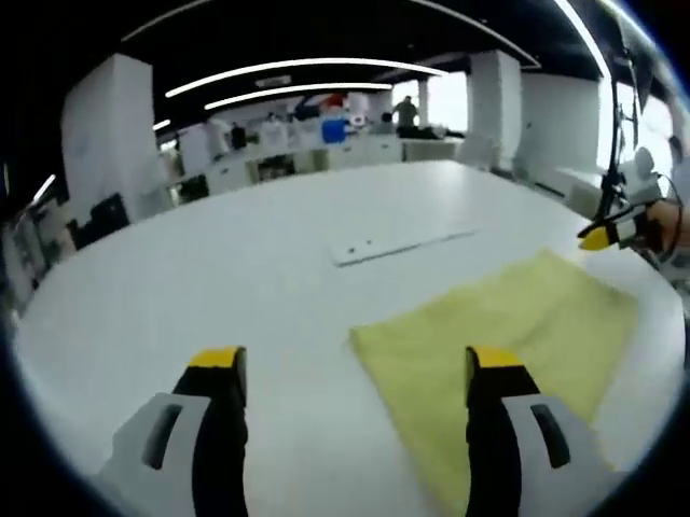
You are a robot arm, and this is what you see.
1. How far off is the thin pale strip at pixel column 399, row 245 from whoever took this picture in cm? No need to be exact.
approximately 35cm
2. Is the yellow cloth at pixel column 507, row 334 set back farther from the camera than the surface at column 275, row 280? Write 1 for yes and 0 for no.
0
3. The surface at column 363, row 321 is less than 10cm from camera, true? Write 1 for yes and 0 for no.
0
